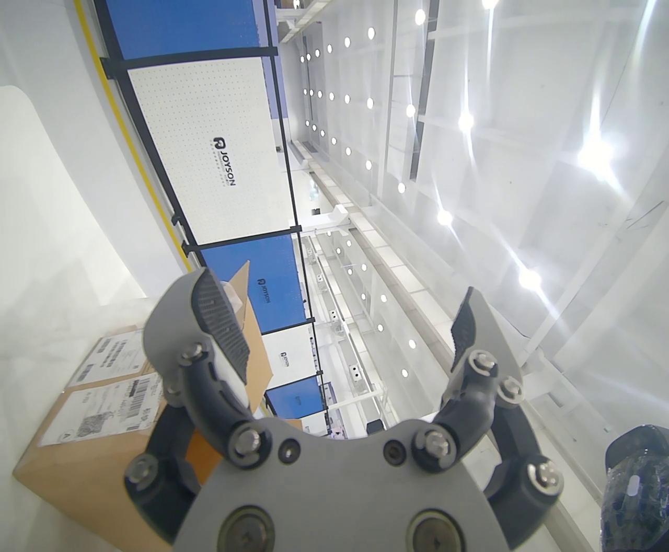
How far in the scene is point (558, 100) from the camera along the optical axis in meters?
3.228

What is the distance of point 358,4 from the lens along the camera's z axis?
21.305ft

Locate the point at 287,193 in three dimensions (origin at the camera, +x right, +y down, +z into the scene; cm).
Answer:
(-53.0, -81.9, 245.6)

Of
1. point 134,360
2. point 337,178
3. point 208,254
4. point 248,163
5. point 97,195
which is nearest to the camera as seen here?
point 134,360

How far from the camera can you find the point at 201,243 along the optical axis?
8.207 ft

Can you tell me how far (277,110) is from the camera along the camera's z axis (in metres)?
2.024

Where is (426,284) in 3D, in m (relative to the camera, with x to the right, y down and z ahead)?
(2.378, 0.231, 6.973)

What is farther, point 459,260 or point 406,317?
point 406,317

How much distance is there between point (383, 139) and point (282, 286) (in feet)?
20.351

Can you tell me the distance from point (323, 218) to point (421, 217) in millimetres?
3547

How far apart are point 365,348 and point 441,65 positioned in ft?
23.842

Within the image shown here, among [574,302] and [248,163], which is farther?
[574,302]

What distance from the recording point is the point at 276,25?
181.8 centimetres

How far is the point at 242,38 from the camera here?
1.666 metres

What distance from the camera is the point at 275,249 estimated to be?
2.800 m

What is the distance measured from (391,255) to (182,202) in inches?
255.39

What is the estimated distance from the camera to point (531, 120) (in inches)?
144.08

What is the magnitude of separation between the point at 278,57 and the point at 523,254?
4661 millimetres

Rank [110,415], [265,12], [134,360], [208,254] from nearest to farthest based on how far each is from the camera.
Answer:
1. [110,415]
2. [134,360]
3. [265,12]
4. [208,254]

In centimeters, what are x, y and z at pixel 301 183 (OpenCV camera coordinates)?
(-147.8, -351.5, 942.0)

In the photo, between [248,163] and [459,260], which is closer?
[248,163]

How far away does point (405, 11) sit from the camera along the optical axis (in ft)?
17.463

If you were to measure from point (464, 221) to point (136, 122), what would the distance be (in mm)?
5540
